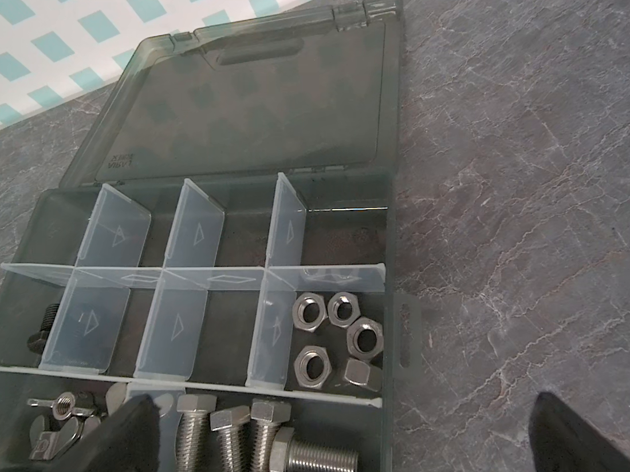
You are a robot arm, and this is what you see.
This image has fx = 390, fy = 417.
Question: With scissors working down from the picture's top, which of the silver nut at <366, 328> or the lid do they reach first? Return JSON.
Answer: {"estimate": "the lid"}

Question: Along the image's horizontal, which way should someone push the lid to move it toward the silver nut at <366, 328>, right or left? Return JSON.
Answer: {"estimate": "right"}

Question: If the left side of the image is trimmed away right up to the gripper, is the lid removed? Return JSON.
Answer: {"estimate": "yes"}

